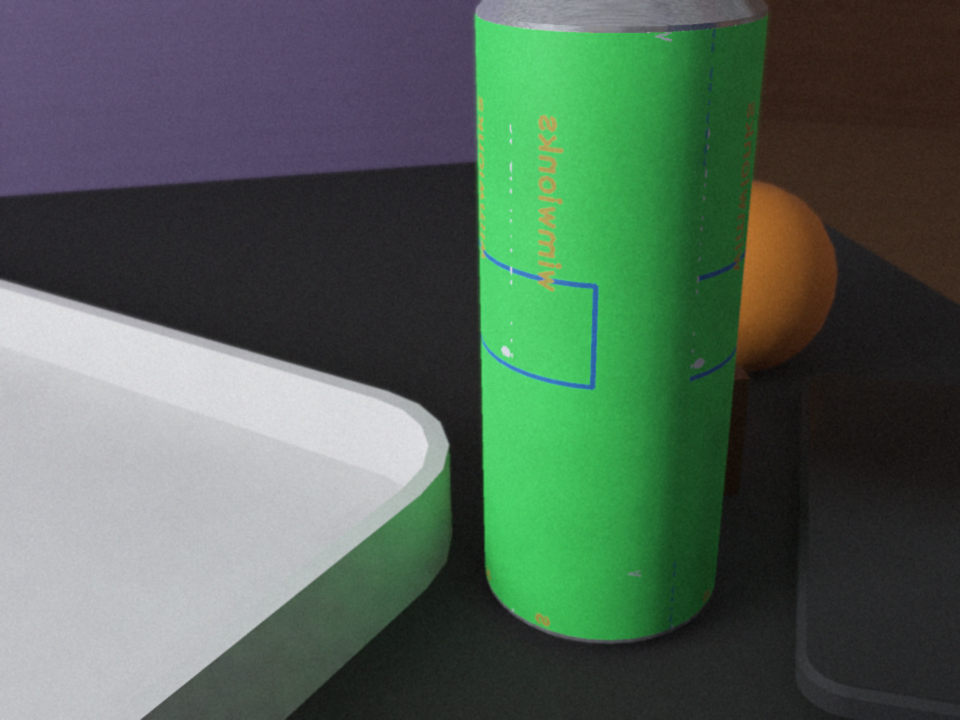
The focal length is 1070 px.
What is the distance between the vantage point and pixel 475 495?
0.943 feet

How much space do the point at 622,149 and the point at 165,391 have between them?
0.651 ft

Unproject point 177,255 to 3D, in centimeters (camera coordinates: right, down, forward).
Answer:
(-13.2, -4.5, 46.6)

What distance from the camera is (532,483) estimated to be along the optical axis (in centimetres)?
21.7

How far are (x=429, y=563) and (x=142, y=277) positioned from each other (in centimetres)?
24.4

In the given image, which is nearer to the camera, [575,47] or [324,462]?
[575,47]

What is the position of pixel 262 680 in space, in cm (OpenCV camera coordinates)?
(-4.2, 6.1, 20.5)

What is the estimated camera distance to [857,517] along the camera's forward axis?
260mm

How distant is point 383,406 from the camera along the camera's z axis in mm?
281

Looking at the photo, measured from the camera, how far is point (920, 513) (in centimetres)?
26.1

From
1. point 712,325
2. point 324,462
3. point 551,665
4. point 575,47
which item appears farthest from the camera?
point 324,462

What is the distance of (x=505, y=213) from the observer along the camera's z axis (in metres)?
0.198

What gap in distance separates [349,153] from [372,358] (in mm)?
245

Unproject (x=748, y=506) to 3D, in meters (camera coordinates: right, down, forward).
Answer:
(0.070, 0.038, 0.280)

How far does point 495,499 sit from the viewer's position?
0.754 feet

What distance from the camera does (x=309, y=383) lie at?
294 millimetres

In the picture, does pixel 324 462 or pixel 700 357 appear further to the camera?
pixel 324 462

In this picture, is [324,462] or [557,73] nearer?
[557,73]

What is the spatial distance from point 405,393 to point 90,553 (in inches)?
4.49

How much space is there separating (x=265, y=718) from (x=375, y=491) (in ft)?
0.278

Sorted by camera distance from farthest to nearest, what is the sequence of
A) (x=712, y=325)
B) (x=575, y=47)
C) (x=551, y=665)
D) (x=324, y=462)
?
(x=324, y=462), (x=551, y=665), (x=712, y=325), (x=575, y=47)

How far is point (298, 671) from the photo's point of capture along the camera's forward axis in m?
0.214

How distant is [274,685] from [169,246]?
0.308 metres
